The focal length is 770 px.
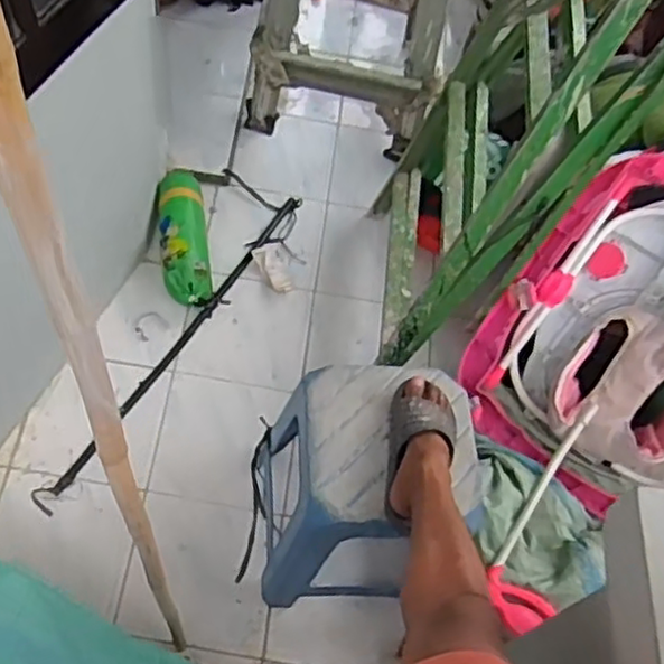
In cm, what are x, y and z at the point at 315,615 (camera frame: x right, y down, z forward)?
(-3.5, 56.4, 149.3)

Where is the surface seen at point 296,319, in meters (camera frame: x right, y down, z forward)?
(-0.093, -0.028, 1.898)

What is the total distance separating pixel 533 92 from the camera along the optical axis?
4.175ft

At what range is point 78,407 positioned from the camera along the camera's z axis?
5.341 ft

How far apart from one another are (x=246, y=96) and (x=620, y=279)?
1.184 meters

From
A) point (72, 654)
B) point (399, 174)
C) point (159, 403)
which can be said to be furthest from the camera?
point (399, 174)

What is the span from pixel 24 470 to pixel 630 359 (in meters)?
1.238

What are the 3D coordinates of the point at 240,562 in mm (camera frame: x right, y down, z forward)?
(-191, 478, 1547)

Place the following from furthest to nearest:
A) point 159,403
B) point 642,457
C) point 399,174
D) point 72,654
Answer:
point 399,174
point 159,403
point 642,457
point 72,654

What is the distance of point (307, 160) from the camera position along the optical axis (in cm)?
217.2

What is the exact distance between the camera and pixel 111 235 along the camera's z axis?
1.778 metres

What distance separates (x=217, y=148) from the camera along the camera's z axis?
211.3 cm

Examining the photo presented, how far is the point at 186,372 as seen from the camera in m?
1.739

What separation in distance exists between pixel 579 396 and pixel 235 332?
2.565ft

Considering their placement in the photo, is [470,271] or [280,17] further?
[280,17]

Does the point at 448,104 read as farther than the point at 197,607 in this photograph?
Yes

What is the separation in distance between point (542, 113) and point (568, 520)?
0.719 metres

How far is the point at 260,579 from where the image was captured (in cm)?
153.1

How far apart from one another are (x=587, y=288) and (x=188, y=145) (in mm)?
1141

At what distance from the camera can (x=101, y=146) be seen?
1690 mm

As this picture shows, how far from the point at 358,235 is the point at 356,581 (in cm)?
93.2

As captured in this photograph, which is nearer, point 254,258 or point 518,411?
point 518,411

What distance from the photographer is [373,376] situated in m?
1.296
